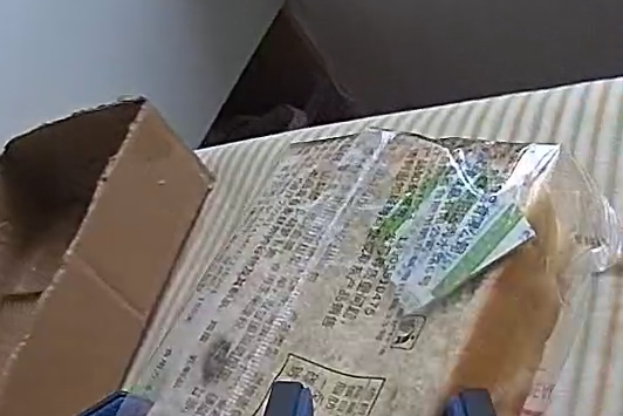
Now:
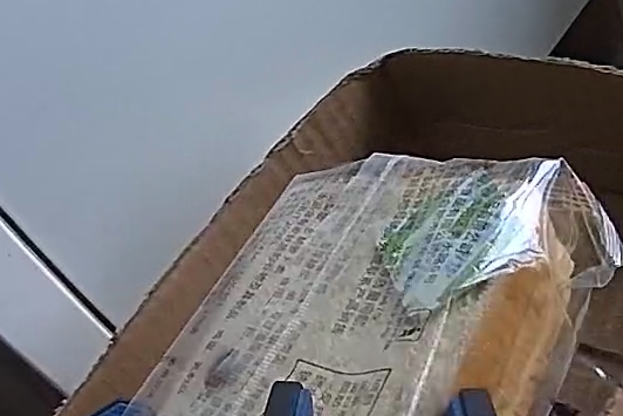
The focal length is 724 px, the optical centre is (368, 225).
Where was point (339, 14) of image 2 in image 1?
[8, 129]
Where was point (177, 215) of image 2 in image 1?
out of view
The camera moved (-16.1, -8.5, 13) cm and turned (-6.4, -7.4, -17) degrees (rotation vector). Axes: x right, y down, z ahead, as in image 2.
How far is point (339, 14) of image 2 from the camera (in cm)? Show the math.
Same point in image 1: (8, 129)
Lens distortion: too large to triangulate
Depth by eye ~ 41.5 cm
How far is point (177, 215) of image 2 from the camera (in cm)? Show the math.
Same point in image 1: out of view, so can't triangulate
Depth by eye ~ 36.5 cm
